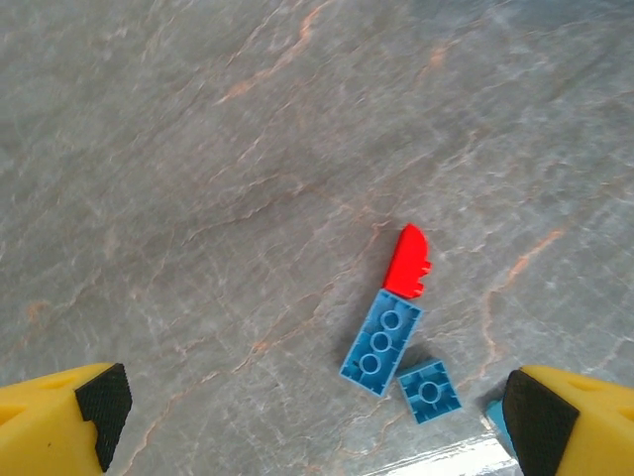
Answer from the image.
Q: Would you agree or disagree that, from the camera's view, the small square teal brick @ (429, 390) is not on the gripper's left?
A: Agree.
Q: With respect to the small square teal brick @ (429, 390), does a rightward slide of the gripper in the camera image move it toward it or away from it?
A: Toward it.
